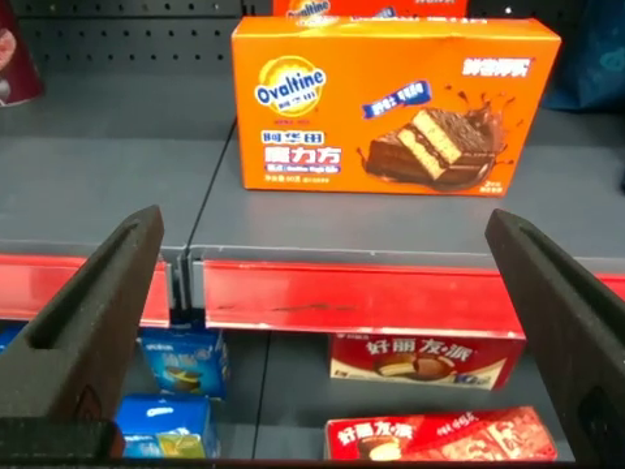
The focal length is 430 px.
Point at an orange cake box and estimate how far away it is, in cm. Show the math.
Position in the image: (387, 103)
Opposite edges: (237, 100), (535, 108)
Apparent span = sqrt((535 - 237)**2 + (108 - 100)**2) = 298 px
True span ~ 17.5 cm
Distance = focal length * true span / apparent span = 430 * 17.5 / 298 = 25.3 cm
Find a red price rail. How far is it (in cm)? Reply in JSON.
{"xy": [323, 262], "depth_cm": 24.8}
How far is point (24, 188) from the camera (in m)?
0.305
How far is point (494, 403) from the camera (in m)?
0.604
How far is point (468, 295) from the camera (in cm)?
24.4
